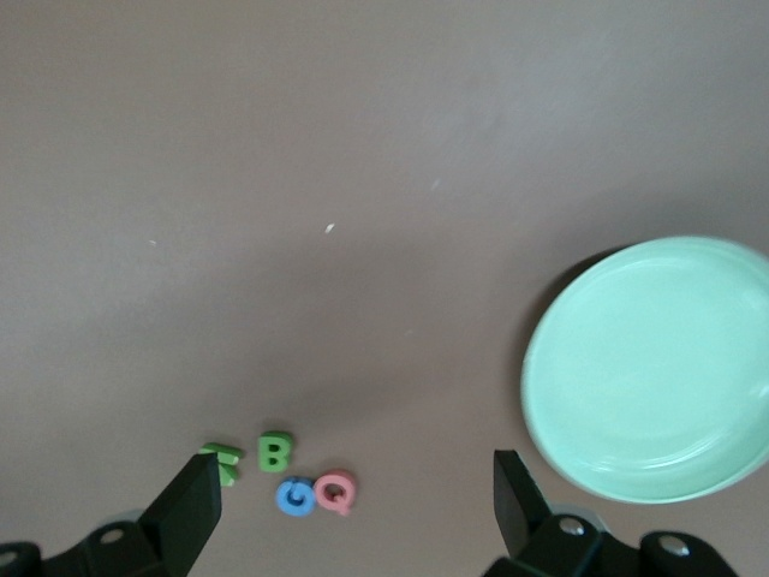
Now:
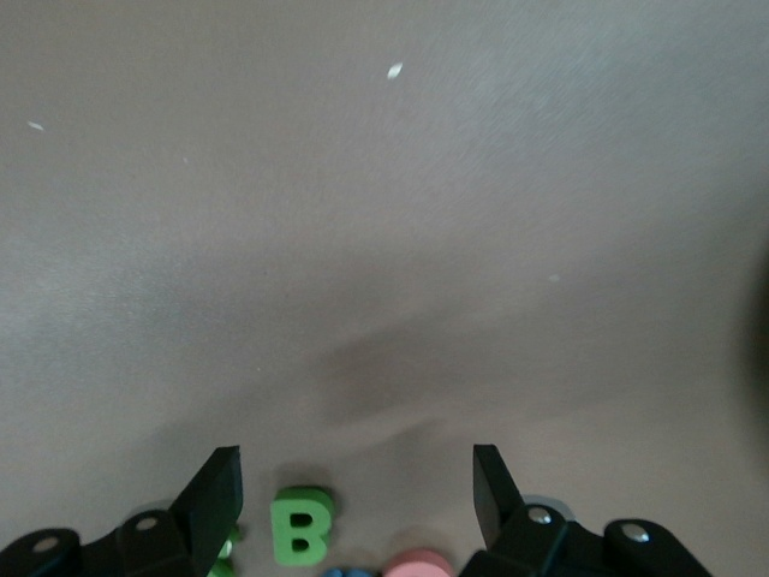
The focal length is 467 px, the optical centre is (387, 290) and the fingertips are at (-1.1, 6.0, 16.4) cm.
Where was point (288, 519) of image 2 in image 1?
[267, 447]
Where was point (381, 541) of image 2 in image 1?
[318, 463]
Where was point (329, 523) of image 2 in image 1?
[289, 450]
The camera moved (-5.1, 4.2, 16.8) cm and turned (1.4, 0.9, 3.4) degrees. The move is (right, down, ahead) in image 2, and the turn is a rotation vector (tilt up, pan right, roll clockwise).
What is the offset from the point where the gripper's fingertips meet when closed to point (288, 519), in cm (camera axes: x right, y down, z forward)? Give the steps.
In image 1: (267, 447)
Lens distortion: small
Without the rotation = (267, 447) rotated by (-1.4, -0.9, -3.4) degrees = (268, 468)
Shift in y = 468 - 519 = -51 px
Pixels from centre = 468 - 290 = 178 px
Depth = (focal length × move down - pixels from centre × move ahead) / shift = (467 × 4.2 - 178 × 16.8) / (-51) = (1961.4 - 2990.4) / (-51) = -1029 / (-51) = 20.2 cm
Right of the camera = (x - centre x) × depth / focal length = (288 - 387) × 20.2 / 467 = -4.3 cm
Down from the camera = (y - centre y) × depth / focal length = (519 - 290) × 20.2 / 467 = 9.9 cm
From the fingertips = (right, down, depth) - fingertips = (-4.3, 9.9, 20.2) - (-1.1, 6.0, 16.4) = (-3.2, 3.9, 3.8) cm
Is that point where the fingertips would close? no
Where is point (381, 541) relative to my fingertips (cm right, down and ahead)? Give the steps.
In image 1: (318, 463)
Lens distortion: small
Without the rotation = (318, 463) rotated by (-1.4, -0.9, -3.4) degrees = (321, 481)
Shift in x = 321 - 381 = -60 px
Pixels from centre = 321 - 387 = -66 px
Depth = (focal length × move right - pixels from centre × move ahead) / shift = (467 × (-5.1) - (-66) × 16.8) / (-60) = (-2381.7 - (-1108.8)) / (-60) = -1272.9 / (-60) = 21.2 cm
Right of the camera = (x - centre x) × depth / focal length = (381 - 387) × 21.2 / 467 = -0.3 cm
Down from the camera = (y - centre y) × depth / focal length = (541 - 290) × 21.2 / 467 = 11.4 cm
From the fingertips = (right, down, depth) - fingertips = (-0.3, 11.4, 21.2) - (-1.1, 6.0, 16.4) = (0.8, 5.4, 4.8) cm
Is that point where the fingertips would close? no
